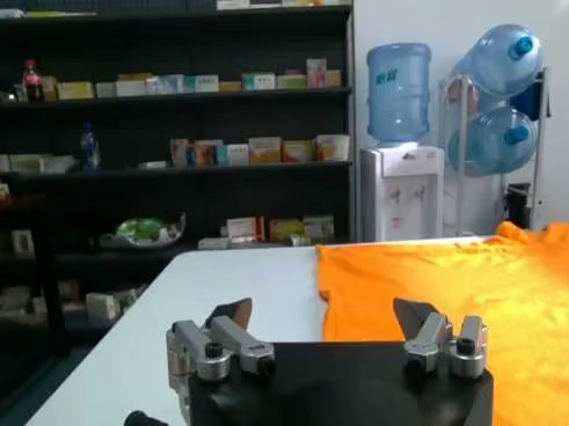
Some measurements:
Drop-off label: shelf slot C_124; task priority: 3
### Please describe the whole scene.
A gripper with two metal-jointed fingers faces a white table with a bright orange cloth spread over its right side. Behind it, dark shelves hold many small boxes and a few bottles. A white water dispenser stands by the wall, next to a rack of large blue water bottles.

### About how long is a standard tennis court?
A standard tennis court is about 23.8 metres (78 feet) long.

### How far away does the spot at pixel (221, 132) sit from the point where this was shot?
1.90 meters.

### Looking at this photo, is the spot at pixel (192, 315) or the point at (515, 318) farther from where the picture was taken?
The spot at pixel (192, 315).

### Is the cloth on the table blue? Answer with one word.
No

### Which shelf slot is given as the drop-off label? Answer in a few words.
Shelf slot C_124

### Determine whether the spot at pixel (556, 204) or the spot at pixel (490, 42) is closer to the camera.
The spot at pixel (490, 42).

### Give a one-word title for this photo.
Storeroom

